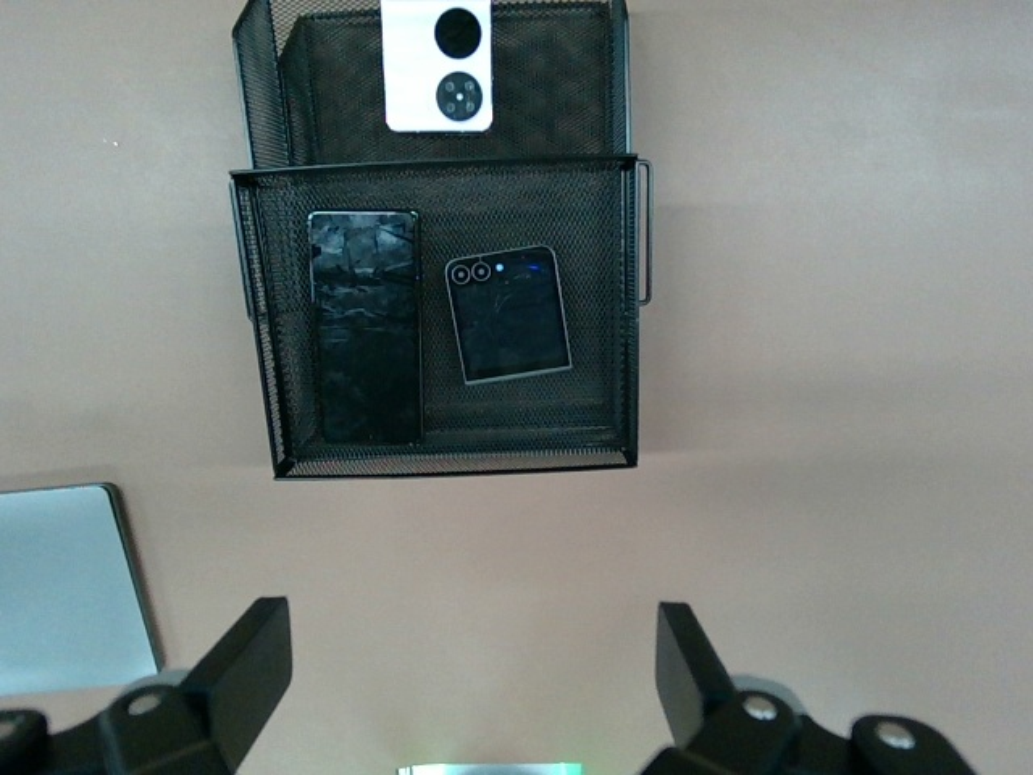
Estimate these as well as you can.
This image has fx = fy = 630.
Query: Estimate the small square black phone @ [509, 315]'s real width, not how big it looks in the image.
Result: Roughly 70 millimeters.
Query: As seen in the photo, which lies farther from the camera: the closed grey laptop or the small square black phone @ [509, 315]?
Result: The closed grey laptop.
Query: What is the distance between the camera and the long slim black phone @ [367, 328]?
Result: Roughly 414 millimeters.
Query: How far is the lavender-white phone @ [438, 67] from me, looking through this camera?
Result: Roughly 419 millimeters.
